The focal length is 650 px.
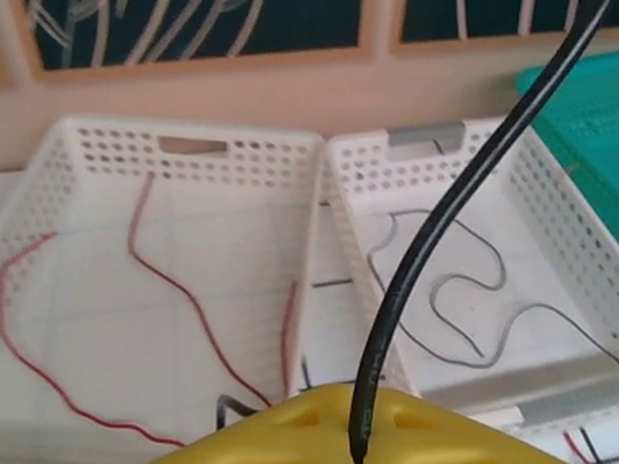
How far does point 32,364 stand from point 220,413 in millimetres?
155

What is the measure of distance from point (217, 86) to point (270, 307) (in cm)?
23.9

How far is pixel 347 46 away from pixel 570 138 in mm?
238

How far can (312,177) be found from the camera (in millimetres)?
621

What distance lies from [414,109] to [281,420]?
0.681m

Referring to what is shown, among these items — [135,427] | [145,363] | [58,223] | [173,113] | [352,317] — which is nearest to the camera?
[135,427]

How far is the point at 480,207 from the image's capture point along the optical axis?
653mm

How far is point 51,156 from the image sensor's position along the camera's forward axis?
59.7 cm

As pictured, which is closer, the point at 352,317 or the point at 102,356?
the point at 102,356

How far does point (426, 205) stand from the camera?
65.1 cm

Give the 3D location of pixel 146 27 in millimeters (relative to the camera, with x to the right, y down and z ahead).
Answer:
(-150, -190, 596)

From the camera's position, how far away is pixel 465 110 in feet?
2.456

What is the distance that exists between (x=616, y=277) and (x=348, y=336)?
0.734 ft

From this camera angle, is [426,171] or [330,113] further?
[330,113]

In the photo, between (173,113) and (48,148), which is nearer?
(48,148)

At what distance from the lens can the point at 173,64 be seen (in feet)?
2.068

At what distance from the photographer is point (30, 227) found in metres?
0.567

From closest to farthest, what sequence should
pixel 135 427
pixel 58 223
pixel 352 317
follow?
pixel 135 427 < pixel 352 317 < pixel 58 223

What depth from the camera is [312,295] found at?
22.88 inches

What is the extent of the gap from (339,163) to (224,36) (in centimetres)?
16.5

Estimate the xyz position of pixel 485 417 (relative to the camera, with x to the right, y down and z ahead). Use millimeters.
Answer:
(112, 118, 417)

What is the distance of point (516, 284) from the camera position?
0.589m

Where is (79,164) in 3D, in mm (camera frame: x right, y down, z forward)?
(-224, -66, 641)
